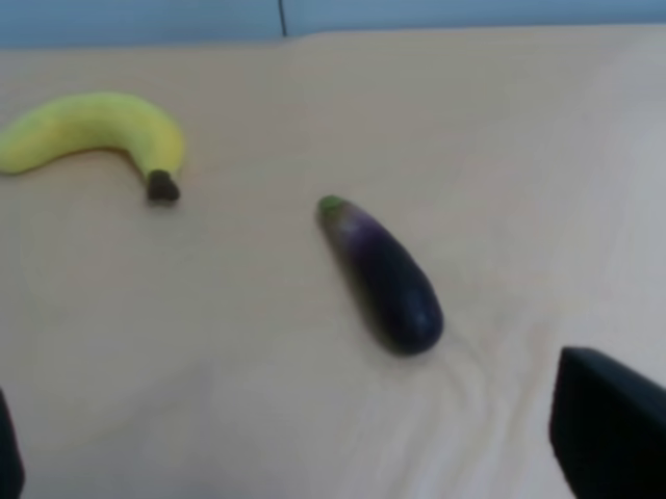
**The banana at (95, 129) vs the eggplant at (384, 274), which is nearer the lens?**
the eggplant

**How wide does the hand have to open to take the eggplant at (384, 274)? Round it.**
5 centimeters

